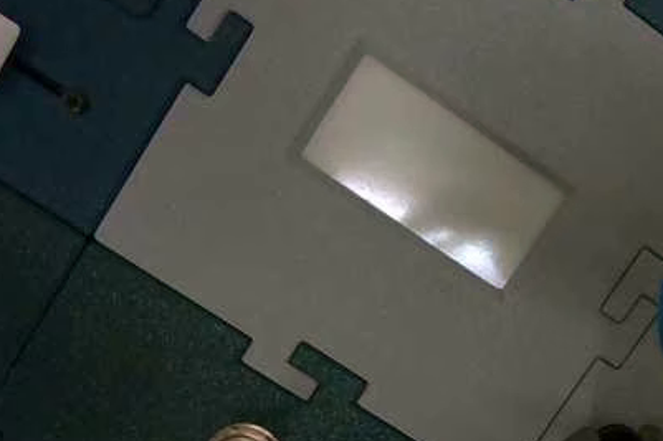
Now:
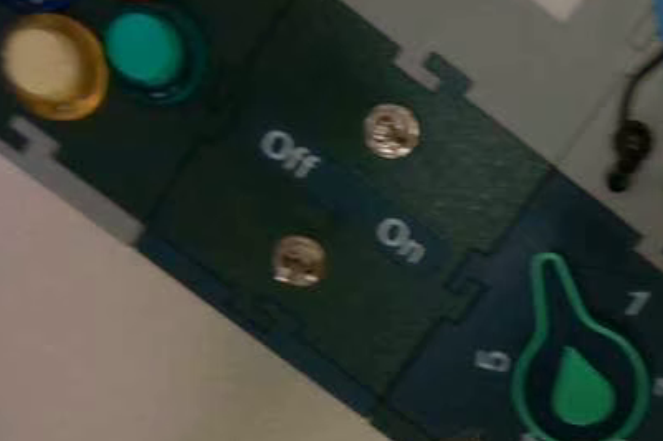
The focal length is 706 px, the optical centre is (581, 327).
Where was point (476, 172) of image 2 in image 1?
out of view
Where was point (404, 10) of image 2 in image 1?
[251, 285]
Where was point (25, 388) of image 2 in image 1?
out of view
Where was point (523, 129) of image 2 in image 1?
out of view
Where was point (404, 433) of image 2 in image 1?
out of view
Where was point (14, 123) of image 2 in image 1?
out of view
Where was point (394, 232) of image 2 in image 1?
out of view
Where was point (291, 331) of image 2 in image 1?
out of view
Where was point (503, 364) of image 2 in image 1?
out of view
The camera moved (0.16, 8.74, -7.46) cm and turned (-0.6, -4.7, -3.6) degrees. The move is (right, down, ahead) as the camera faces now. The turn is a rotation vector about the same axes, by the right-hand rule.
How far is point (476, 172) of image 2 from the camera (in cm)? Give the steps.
Same point in image 1: out of view, so can't triangulate
Estimated depth ≈ 23.2 cm
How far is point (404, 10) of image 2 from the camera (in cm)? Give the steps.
Same point in image 1: (251, 285)
Lens distortion: small
With the camera's turn undone = (251, 285) rotated by (0.6, 4.7, 3.6) degrees = (322, 261)
Parallax in y = 261 - 10 = 251 px
Pixels from centre = 261 - 327 = -66 px
Depth = (focal length · move down - pixels from centre · move ahead) / parallax = (706 · 8.74 - (-66) · (-7.46)) / 251 = (6170.44 - 492.36) / 251 = 5678.08 / 251 = 22.6 cm
